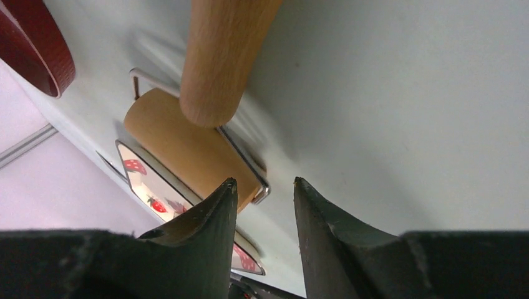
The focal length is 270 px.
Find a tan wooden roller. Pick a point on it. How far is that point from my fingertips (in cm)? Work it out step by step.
Where the fingertips would meet: at (265, 181), depth ~ 14.9 cm
Tan wooden roller: at (189, 147), depth ~ 16.3 cm
Forward = object depth - fingertip depth = 16.3 - 14.9 = 1.4 cm
Right of the fingertips ~ -4.6 cm
Down from the fingertips ~ -1.9 cm
Straight-line distance = sqrt(forward**2 + right**2 + down**2) = sqrt(1.4**2 + (-4.6)**2 + (-1.9)**2) = 5.2 cm
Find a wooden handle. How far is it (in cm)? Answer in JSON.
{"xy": [230, 22], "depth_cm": 8.2}
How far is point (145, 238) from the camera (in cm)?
7.0
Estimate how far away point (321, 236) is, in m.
0.077
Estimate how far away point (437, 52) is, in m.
0.075
